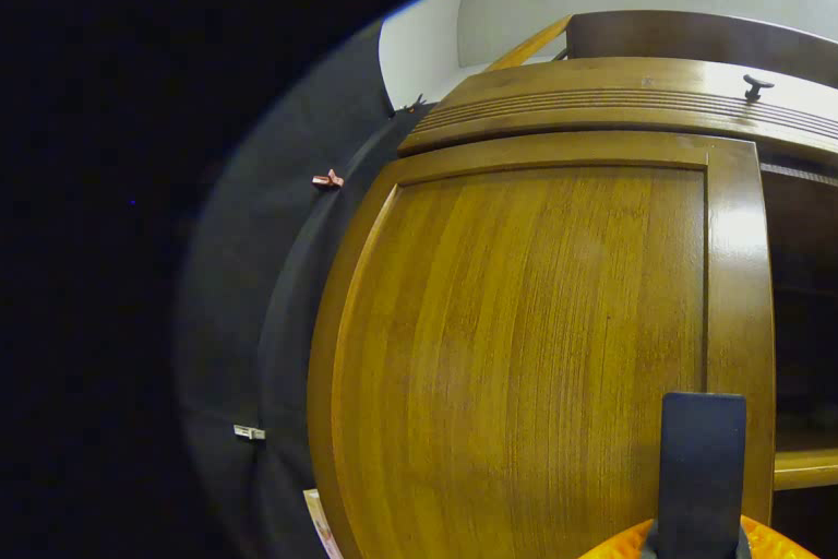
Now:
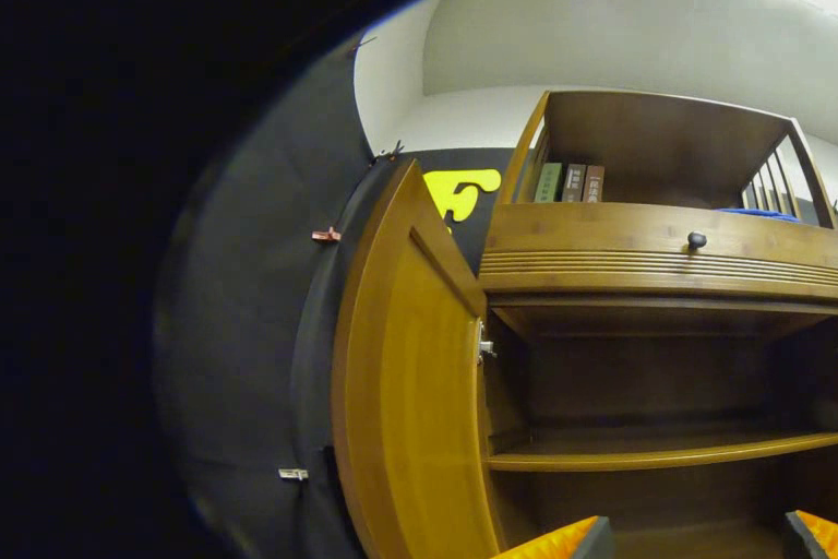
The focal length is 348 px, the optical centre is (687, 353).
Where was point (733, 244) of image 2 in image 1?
[820, 105]
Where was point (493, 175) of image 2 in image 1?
hidden
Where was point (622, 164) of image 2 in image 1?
hidden
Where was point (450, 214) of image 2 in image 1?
hidden
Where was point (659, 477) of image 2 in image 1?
hidden
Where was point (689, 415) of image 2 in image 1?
hidden
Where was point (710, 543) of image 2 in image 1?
out of view
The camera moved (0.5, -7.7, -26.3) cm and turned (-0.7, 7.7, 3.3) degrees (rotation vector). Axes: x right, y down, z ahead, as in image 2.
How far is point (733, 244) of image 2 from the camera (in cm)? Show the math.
Same point in image 1: (820, 105)
Lens distortion: too large to triangulate
Estimated depth ≈ 49.6 cm
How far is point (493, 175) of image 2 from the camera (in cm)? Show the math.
Same point in image 1: hidden, so can't triangulate
Estimated depth ≈ 85.5 cm
